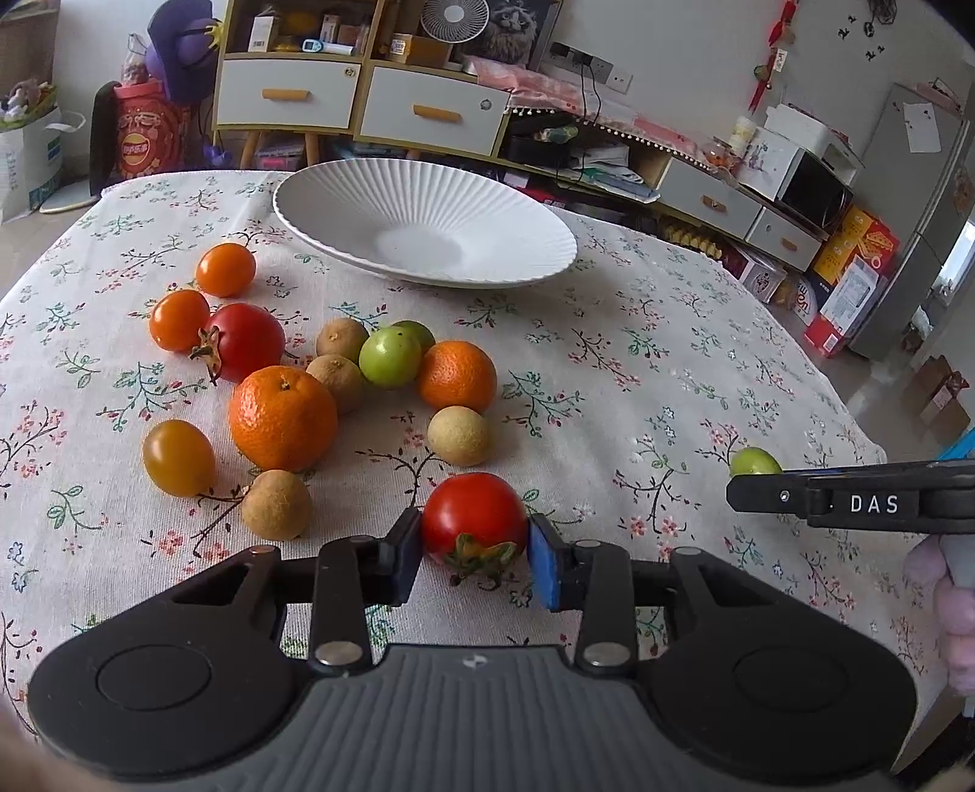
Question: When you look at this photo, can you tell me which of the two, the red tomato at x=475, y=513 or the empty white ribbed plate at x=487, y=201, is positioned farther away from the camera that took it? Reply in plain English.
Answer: Looking at the red tomato at x=475, y=513 and the empty white ribbed plate at x=487, y=201, the one further back is the empty white ribbed plate.

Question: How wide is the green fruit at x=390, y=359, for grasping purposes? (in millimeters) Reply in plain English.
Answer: Width-wise, the green fruit at x=390, y=359 comes in at 26 millimeters.

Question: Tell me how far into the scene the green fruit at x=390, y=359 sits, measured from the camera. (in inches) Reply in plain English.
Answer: The estimated depth of the green fruit at x=390, y=359 from the camera is 7.3 inches.

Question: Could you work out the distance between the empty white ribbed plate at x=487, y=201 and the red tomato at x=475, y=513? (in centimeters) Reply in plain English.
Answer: The real-world distance between the empty white ribbed plate at x=487, y=201 and the red tomato at x=475, y=513 is approximately 30.1 centimeters.

